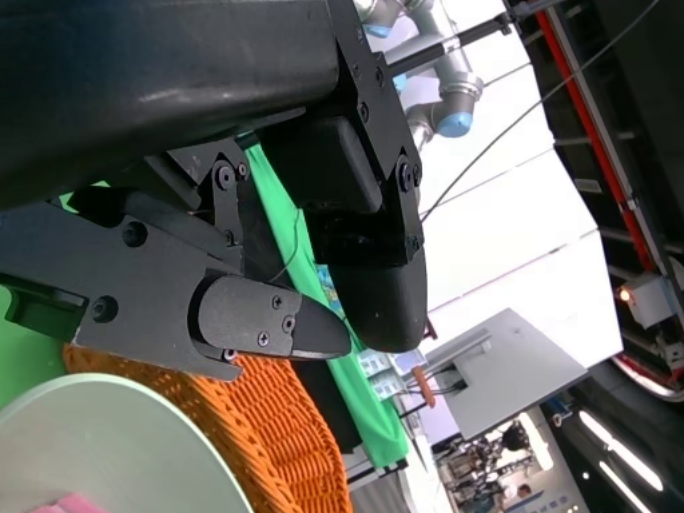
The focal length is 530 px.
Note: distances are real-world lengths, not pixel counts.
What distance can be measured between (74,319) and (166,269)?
2.3cm

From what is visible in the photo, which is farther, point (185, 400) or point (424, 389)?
point (424, 389)

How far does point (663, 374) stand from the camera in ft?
17.227

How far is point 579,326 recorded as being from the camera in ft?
7.117

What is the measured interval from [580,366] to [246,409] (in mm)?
1055

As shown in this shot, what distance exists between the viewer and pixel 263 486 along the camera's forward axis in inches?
12.75

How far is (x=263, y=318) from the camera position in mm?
147

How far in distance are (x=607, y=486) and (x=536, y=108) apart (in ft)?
16.539

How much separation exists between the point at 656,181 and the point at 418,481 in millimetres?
3837

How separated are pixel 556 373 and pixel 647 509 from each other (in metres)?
5.295

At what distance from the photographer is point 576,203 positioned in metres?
1.946

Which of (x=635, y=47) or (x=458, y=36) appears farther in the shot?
(x=635, y=47)

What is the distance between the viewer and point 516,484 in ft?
17.437

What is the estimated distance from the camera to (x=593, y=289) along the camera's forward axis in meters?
2.117

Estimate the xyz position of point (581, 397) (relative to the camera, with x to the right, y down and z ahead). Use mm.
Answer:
(2564, 1504, 5567)

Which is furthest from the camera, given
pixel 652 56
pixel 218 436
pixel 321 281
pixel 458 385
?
pixel 652 56

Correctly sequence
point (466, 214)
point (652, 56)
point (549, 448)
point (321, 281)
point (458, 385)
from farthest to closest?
point (549, 448) → point (652, 56) → point (466, 214) → point (458, 385) → point (321, 281)

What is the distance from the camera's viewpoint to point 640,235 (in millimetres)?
4511

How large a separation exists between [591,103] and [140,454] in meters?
4.270

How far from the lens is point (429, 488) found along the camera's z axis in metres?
1.407

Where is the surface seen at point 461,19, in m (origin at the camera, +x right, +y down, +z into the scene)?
(0.378, -0.750, 1.604)

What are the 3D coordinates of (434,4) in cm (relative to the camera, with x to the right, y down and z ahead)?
(27.2, -73.9, 148.8)

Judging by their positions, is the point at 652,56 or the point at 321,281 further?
the point at 652,56
